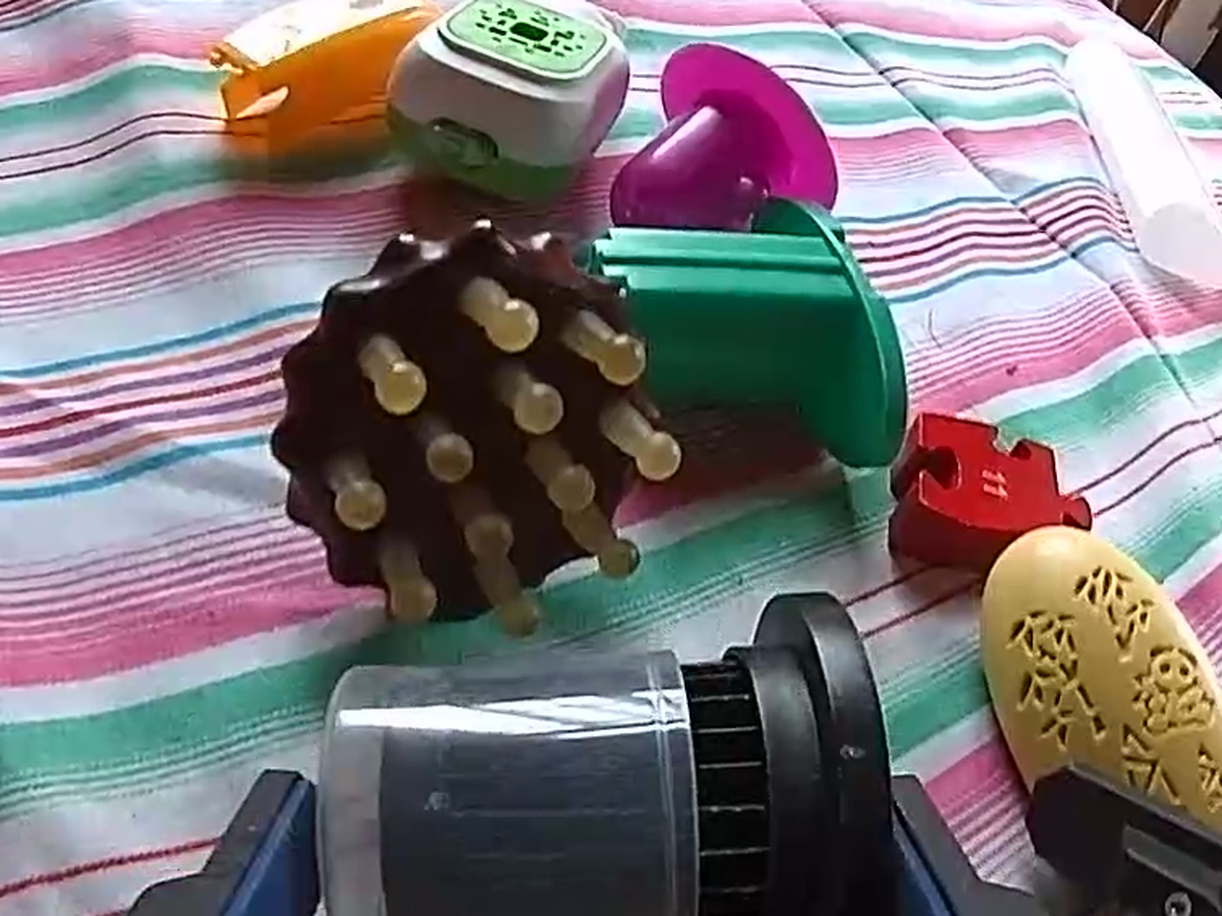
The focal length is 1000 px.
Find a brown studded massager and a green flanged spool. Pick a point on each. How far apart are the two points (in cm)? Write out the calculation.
Brown studded massager: pixel (471, 423), depth: about 14.3 cm
Green flanged spool: pixel (756, 334), depth: about 19.4 cm
Offset in the image plane: about 5.6 cm
Depth offset = 19.4 - 14.3 = 5.1 cm
Distance = sqrt(offset in the image plane^2 + depth offset^2) = sqrt(5.6^2 + 5.1^2) = 7.6 cm
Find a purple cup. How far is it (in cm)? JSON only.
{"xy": [725, 141], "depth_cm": 22.3}
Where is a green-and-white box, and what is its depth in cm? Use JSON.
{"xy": [505, 89], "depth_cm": 20.5}
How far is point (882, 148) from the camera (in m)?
0.309
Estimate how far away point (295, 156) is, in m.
0.232
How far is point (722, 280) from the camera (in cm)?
19.0
